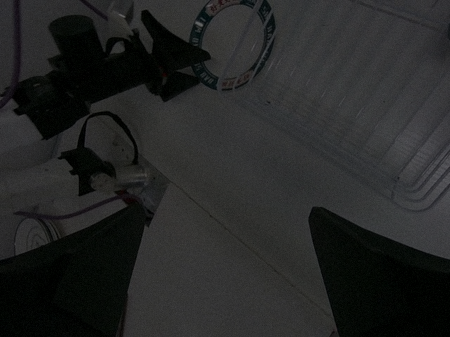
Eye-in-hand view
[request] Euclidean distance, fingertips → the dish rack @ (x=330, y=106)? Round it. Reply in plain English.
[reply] I'd put it at 35 cm.
